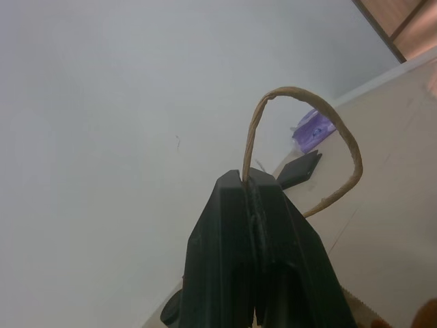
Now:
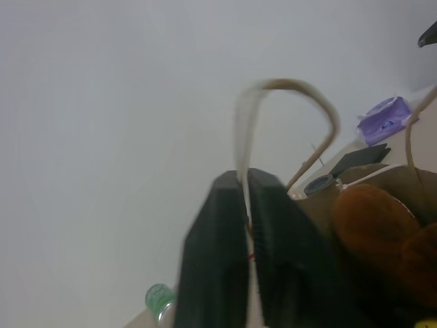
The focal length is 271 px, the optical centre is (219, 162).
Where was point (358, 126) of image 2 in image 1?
[293, 137]
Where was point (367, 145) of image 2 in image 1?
[303, 153]
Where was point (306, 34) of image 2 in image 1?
[233, 59]
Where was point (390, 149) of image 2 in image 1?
[321, 154]
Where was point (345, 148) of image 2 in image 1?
[286, 158]
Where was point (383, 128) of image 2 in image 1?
[314, 135]
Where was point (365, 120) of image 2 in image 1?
[298, 131]
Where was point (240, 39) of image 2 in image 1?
[172, 70]
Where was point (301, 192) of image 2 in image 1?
hidden
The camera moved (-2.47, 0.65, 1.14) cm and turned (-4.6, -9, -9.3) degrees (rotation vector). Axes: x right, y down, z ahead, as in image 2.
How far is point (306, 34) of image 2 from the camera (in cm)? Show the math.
In image 1: (233, 59)
Lens distortion: small
With the camera's turn undone = (233, 59) rotated by (4.6, 9, 9.3) degrees = (297, 38)
Parallax in x = 297 − 306 = -9 px, too small to triangulate
Depth ≈ 76.7 cm
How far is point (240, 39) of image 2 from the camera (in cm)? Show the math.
In image 1: (172, 70)
Lens distortion: small
With the camera's turn undone = (172, 70) rotated by (4.6, 9, 9.3) degrees = (232, 43)
Parallax in x = 232 − 240 = -8 px, too small to triangulate
Depth ≈ 74.4 cm
